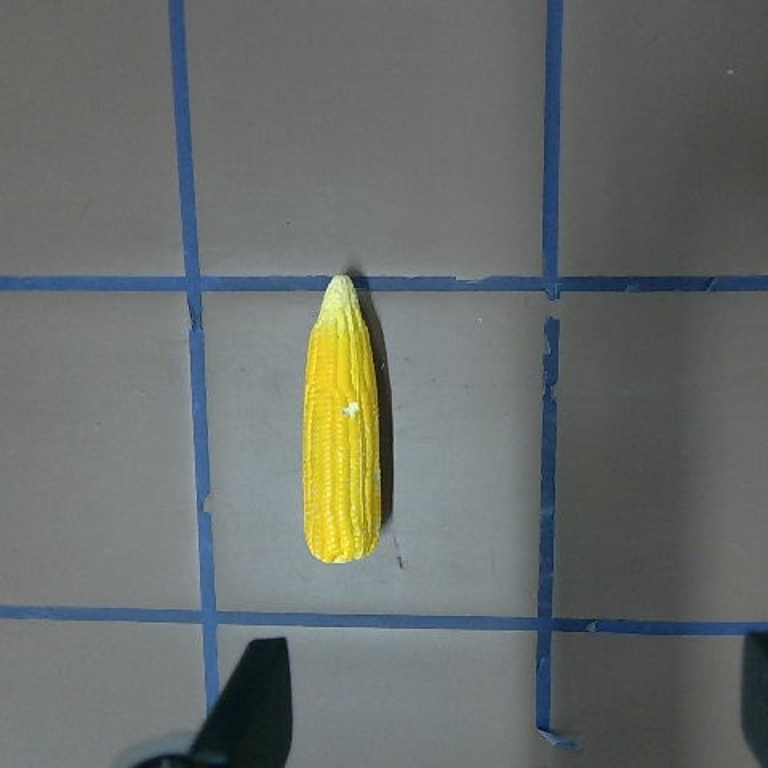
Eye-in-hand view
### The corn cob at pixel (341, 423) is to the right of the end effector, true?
no

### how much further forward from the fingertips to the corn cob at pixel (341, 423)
approximately 0.31 m

